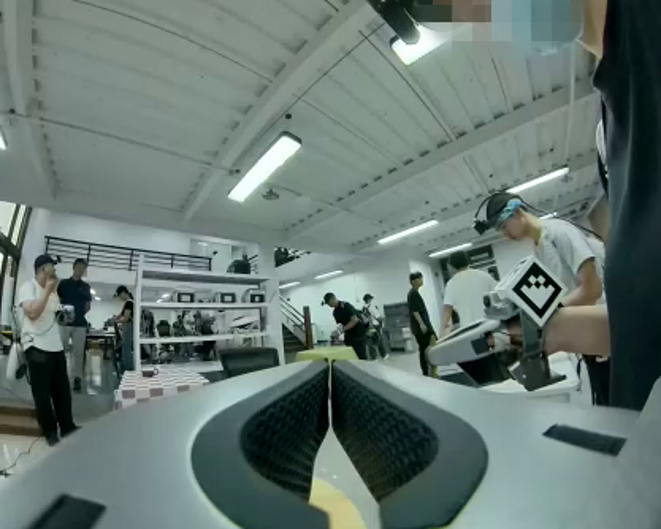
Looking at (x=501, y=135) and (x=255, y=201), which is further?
(x=255, y=201)

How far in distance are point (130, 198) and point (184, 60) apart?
8.159 ft

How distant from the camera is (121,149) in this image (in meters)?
1.931

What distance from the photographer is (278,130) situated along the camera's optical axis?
2.217 metres

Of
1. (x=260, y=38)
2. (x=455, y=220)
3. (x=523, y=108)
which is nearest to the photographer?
(x=260, y=38)

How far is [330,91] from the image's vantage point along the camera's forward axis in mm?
1812

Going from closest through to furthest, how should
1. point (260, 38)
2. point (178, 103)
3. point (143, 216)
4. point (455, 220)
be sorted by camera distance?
point (260, 38)
point (178, 103)
point (143, 216)
point (455, 220)

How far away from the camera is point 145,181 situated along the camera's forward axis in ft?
8.400

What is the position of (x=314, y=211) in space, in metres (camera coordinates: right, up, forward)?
(-0.289, 0.966, 4.257)

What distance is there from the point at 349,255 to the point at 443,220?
2156mm

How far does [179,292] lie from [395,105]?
343.8 cm

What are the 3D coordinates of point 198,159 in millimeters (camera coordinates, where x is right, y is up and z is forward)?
(-1519, 1201, 2397)

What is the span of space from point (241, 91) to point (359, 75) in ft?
3.305

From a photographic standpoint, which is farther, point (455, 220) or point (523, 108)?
point (455, 220)

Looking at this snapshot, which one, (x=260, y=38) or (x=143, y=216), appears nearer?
(x=260, y=38)

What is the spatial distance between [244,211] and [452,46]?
3.609 m

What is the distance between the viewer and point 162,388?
4.233 ft

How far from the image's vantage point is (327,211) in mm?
4160

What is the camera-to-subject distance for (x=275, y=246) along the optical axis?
15.324 feet

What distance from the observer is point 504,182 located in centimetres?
368.2

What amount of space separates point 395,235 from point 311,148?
2.896m

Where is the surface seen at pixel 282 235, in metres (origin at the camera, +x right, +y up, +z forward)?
(-0.977, 0.600, 4.817)

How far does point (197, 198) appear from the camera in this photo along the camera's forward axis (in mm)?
2821
